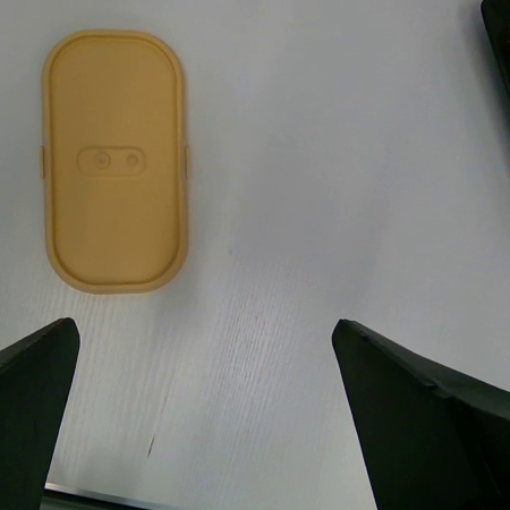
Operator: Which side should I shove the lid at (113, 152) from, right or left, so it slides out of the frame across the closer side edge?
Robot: Right.
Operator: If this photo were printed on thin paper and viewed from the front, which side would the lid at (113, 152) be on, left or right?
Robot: Left.
